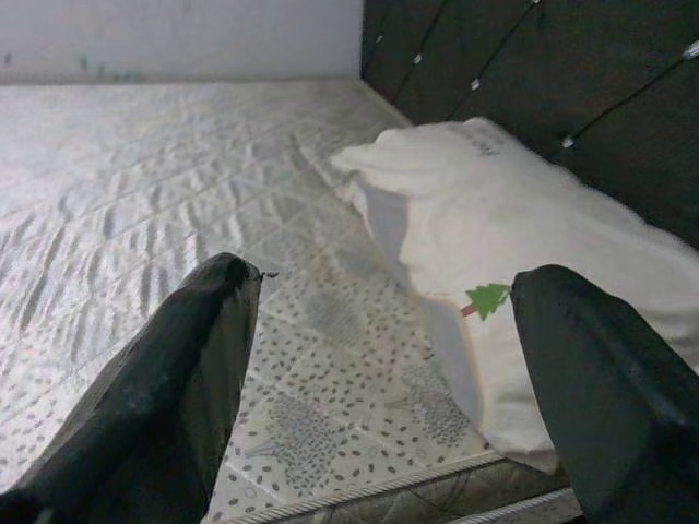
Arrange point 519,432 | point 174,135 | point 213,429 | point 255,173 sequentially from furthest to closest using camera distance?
point 174,135, point 255,173, point 519,432, point 213,429

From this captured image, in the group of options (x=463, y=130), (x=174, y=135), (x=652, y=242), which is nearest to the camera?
(x=652, y=242)

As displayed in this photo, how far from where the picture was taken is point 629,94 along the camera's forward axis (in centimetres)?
59.6

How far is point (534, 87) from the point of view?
2.485ft

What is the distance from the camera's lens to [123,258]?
670mm

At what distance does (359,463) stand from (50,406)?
1.080ft

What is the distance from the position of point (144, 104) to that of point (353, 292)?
919 millimetres

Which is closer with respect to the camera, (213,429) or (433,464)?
(213,429)

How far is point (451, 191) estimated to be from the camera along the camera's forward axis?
23.32 inches

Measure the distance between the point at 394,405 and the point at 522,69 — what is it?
0.62 m

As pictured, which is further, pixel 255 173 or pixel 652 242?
pixel 255 173

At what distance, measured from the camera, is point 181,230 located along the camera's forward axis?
0.74 m

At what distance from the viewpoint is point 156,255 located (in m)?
0.68

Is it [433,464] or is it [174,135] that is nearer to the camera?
[433,464]

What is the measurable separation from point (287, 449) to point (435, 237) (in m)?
0.30

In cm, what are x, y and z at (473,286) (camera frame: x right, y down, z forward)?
(13.8, 3.4, 49.5)

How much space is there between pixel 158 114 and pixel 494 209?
0.96 m

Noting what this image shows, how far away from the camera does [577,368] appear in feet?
0.25

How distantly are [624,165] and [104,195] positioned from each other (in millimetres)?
856

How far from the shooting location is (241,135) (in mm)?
1076

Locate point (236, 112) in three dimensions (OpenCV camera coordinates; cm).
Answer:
(-30.8, -38.8, 119.8)

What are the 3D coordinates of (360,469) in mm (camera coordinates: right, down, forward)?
(11, 211, 437)

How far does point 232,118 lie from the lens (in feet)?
3.82
